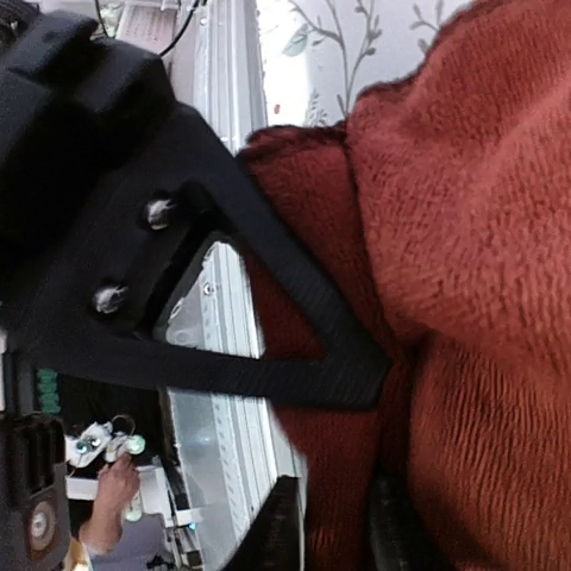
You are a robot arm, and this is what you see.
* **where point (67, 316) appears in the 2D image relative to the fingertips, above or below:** above
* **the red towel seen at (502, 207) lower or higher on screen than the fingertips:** higher
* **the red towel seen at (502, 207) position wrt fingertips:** right: 2.5 cm / up: 7.3 cm / back: 0.6 cm
